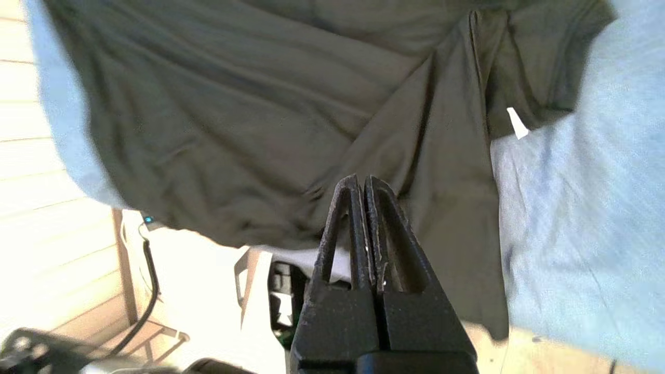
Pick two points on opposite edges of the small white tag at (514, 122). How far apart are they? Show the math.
Physical size ~ 2.5 cm
Opposite edges: (508, 113), (524, 136)
Size in the image = sqrt((524 - 508)**2 + (136 - 113)**2) = 28 px
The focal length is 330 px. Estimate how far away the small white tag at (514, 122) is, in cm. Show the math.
Distance from the camera = focal length * physical size / size in the image = 330 * 2.5 / 28 = 29.5 cm
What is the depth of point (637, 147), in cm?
26.7
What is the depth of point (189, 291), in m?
1.458
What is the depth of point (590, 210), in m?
0.294
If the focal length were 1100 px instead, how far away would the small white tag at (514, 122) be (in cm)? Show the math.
Distance from the camera = focal length * physical size / size in the image = 1100 * 2.5 / 28 = 98.2 cm
